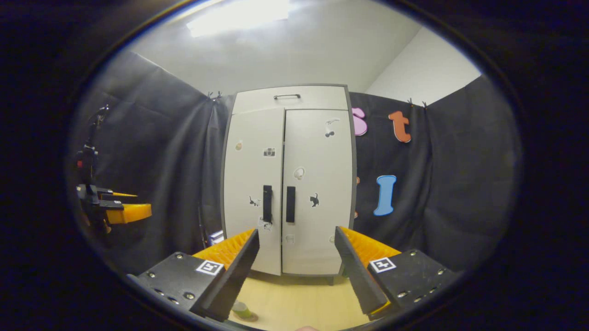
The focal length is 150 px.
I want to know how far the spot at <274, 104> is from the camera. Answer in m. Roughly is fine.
approx. 0.58 metres
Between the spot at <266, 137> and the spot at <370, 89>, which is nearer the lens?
the spot at <266, 137>
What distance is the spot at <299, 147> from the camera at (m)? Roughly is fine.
approx. 0.54 metres
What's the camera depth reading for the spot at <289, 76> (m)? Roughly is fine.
approx. 2.00 metres
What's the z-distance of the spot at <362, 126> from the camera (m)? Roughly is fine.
approx. 0.88 metres
